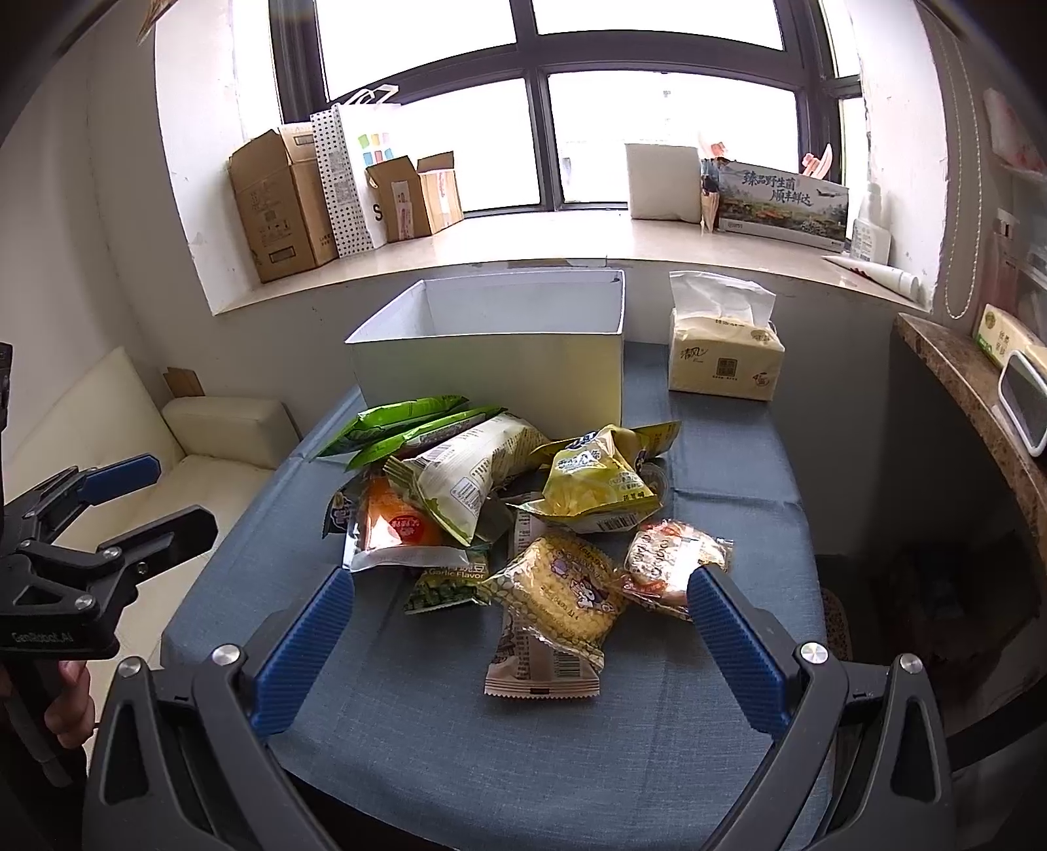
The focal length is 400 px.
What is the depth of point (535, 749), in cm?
19.8
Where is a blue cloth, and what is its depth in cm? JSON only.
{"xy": [398, 731], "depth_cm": 21.2}
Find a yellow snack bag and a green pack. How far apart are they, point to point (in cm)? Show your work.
Yellow snack bag: pixel (594, 489), depth ≈ 26.2 cm
Green pack: pixel (387, 421), depth ≈ 32.2 cm
Gap across the image ≈ 16.6 cm
Depth gap = 32.2 − 26.2 = 6.0 cm
Total distance = √(gap across the image² + depth gap²) = √(16.6² + 6.0²) = 17.7 cm
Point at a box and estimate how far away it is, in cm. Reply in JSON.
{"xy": [529, 341], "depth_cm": 34.6}
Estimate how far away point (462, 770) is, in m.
0.190
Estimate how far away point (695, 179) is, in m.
0.634
